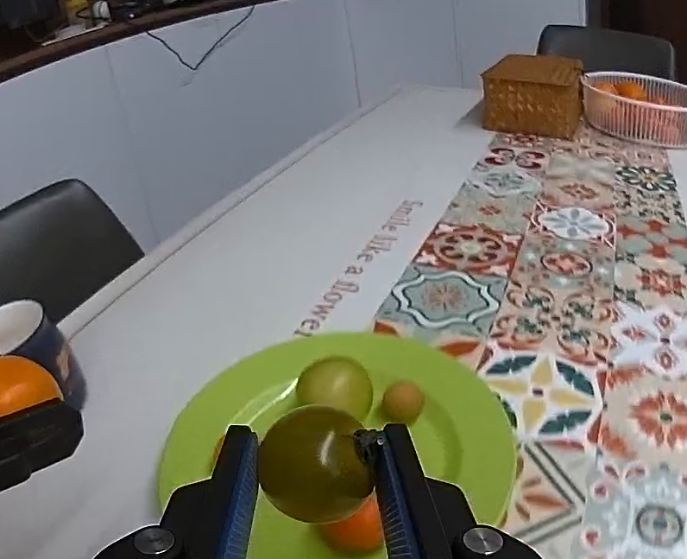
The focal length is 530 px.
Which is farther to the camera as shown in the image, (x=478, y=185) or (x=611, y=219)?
(x=478, y=185)

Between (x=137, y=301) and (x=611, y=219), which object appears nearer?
(x=137, y=301)

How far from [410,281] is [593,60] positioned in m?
0.99

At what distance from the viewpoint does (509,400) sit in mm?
356

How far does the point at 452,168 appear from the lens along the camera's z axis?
2.374ft

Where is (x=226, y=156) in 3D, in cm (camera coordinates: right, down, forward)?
(-31.9, -33.9, 141.6)

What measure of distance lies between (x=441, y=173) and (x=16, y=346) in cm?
56.0

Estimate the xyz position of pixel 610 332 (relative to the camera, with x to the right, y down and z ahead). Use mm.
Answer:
(223, 42, 402)

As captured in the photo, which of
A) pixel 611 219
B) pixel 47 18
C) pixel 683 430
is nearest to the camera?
pixel 683 430

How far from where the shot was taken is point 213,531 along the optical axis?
7.5 cm

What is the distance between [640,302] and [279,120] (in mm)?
1355

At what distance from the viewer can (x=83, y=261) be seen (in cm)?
56.8

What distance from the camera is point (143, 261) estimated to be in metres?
0.58

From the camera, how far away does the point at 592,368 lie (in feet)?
1.22

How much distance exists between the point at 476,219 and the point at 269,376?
0.32 meters

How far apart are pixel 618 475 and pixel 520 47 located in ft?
5.75

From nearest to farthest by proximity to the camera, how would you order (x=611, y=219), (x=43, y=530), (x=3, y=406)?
(x=3, y=406)
(x=43, y=530)
(x=611, y=219)

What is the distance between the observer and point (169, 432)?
330 millimetres

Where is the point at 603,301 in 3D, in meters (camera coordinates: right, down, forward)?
(0.235, 0.018, 0.439)

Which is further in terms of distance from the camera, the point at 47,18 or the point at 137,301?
the point at 47,18

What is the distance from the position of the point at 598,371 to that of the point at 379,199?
14.31 inches

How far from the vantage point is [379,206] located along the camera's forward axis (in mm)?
638

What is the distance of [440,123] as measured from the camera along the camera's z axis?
0.90 metres
